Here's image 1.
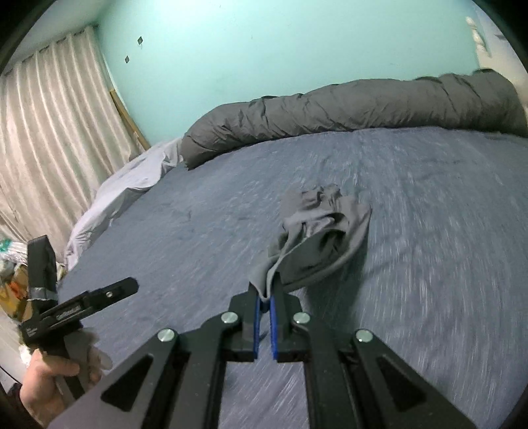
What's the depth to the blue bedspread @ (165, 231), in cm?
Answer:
56.8
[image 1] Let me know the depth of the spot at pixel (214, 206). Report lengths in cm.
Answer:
56.8
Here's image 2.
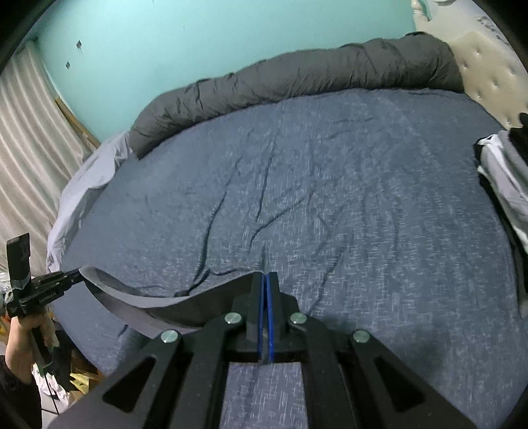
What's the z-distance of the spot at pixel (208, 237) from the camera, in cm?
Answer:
43.0
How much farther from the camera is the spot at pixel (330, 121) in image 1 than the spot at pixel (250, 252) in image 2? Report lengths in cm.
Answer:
30.7
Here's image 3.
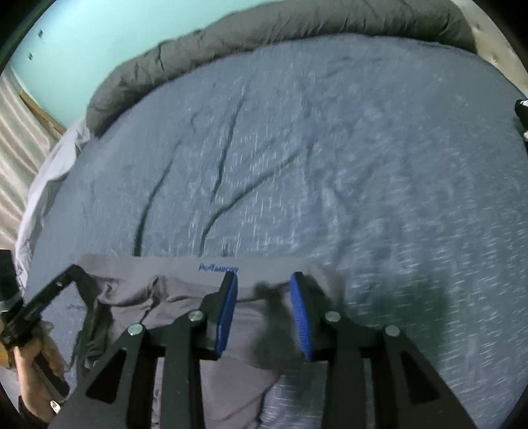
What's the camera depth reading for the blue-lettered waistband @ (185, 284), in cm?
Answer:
16.9
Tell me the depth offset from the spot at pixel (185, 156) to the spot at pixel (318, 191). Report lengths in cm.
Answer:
-9.5
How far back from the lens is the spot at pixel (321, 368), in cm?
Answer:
11.6
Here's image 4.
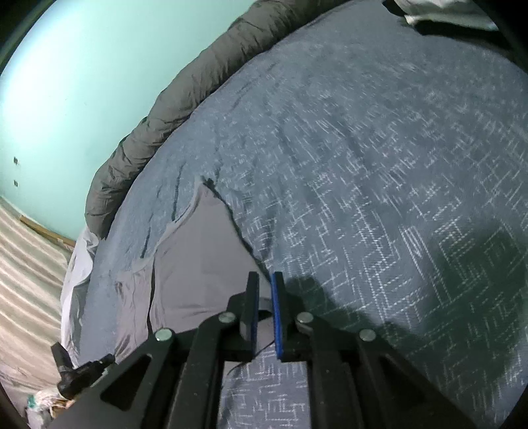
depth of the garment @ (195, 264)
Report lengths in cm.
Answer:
21.8
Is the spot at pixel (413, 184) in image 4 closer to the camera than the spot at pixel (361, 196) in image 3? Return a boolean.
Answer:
True
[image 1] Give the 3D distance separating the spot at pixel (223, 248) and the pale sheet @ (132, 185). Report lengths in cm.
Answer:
94.9
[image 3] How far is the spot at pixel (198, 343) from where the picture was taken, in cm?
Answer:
6.7
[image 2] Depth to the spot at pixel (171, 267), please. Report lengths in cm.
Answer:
42.2
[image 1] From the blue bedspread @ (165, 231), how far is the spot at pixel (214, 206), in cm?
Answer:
17.5
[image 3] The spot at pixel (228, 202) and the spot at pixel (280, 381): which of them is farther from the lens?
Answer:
spot at pixel (228, 202)
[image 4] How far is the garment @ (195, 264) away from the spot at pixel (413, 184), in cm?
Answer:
21.9
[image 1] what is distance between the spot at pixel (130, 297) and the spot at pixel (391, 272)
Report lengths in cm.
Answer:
54.0
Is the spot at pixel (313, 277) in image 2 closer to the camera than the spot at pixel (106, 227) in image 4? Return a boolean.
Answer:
True
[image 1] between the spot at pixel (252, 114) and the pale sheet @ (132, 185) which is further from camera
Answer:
pale sheet @ (132, 185)
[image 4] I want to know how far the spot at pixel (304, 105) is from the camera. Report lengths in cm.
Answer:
21.9
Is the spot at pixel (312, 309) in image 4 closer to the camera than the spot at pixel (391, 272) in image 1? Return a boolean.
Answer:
True
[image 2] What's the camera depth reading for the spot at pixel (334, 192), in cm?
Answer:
38.6
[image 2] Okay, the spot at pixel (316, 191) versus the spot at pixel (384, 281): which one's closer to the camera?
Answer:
spot at pixel (384, 281)
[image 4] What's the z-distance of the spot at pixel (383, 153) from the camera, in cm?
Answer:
12.7
